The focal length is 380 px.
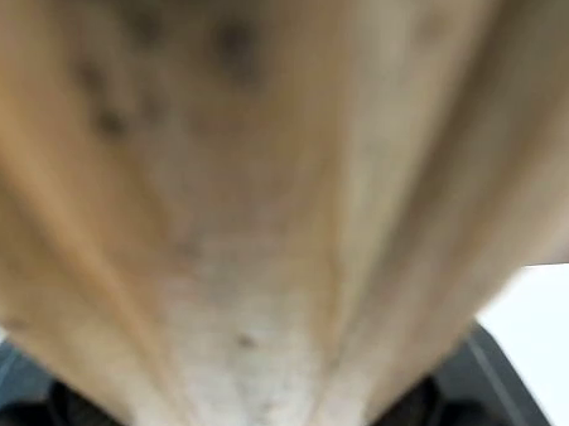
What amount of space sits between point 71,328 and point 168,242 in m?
0.02

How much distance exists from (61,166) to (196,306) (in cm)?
3.8

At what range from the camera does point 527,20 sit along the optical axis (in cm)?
7.7

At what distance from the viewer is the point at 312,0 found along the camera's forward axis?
69mm

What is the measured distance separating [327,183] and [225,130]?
0.02 metres

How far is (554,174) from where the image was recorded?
0.270 ft

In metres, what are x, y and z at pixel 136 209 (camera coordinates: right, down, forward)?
(-0.028, -0.001, 0.071)

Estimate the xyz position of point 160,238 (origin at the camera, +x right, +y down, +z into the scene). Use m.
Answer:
(-0.023, 0.005, 0.071)

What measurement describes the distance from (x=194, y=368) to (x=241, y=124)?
0.04m

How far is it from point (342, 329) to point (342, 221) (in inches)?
0.76

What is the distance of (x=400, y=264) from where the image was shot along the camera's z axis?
0.07 metres

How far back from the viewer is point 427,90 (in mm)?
75

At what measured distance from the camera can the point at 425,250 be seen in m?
0.07

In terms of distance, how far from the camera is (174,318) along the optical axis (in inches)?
2.61

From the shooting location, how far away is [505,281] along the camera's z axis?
7.8 cm

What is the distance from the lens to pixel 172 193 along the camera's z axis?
0.231 ft

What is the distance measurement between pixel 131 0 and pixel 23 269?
0.06m

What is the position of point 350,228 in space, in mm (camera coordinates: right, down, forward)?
(12, 3, 72)
